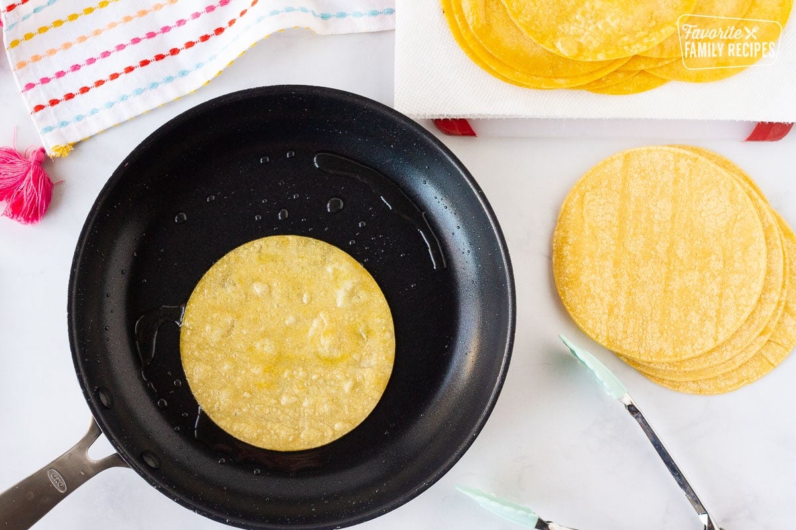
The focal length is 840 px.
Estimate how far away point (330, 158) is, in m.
0.594
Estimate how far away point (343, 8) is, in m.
0.592
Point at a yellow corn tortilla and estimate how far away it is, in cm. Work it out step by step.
Location: (757, 315)
Edges: (710, 377), (767, 203)
Size in pixels = √((767 - 710)² + (377 - 203)²) = 183 px
True size ≈ 12.6 cm
Depth = focal length · true size / size in pixels = 840 · 12.6 / 183 = 57.8 cm
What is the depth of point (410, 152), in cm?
58.7
